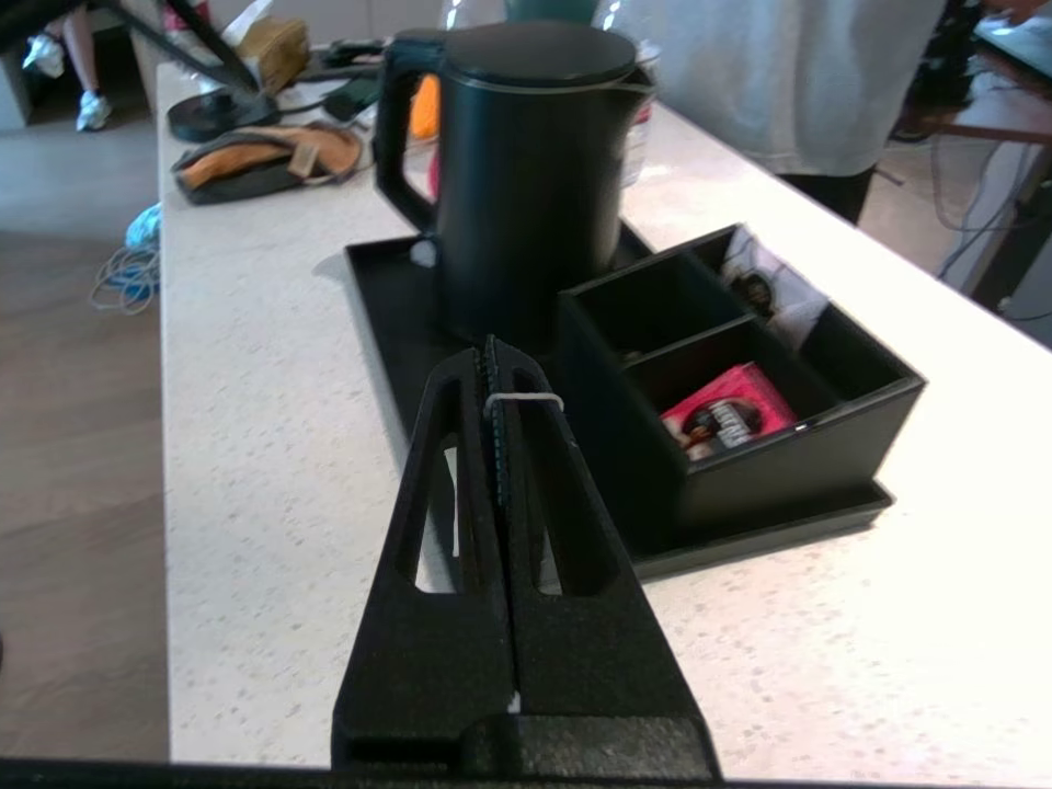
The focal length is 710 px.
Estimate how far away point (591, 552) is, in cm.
9.0
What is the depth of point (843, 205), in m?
0.91
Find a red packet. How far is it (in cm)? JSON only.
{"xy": [733, 412], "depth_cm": 38.6}
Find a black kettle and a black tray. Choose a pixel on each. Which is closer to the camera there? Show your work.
Black kettle: at (542, 83), depth ≈ 40.5 cm
Black tray: at (416, 346), depth ≈ 52.5 cm
Compare the depths: 40.5 < 52.5
Answer: black kettle
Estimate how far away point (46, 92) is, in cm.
360.1
